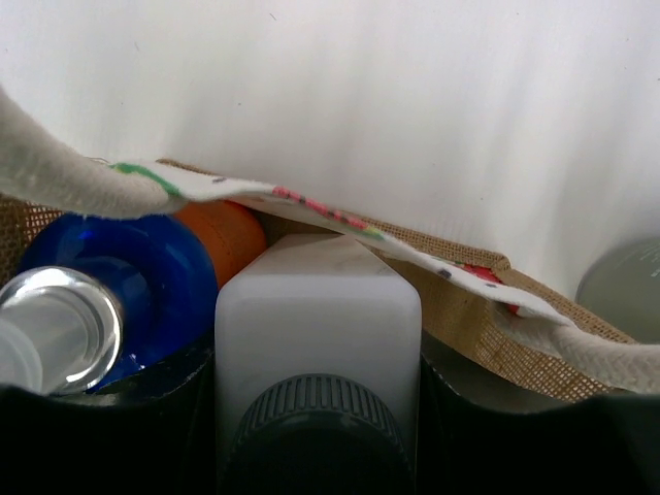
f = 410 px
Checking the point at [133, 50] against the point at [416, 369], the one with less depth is the point at [416, 369].
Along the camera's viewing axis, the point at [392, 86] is 23.3 centimetres out.
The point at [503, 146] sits 23.9 centimetres from the camera.
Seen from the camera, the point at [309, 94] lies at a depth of 23.3 centimetres.
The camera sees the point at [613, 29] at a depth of 23.2 centimetres.
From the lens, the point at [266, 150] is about 23.6 centimetres away.
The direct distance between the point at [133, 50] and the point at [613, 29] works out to 27.7 centimetres.
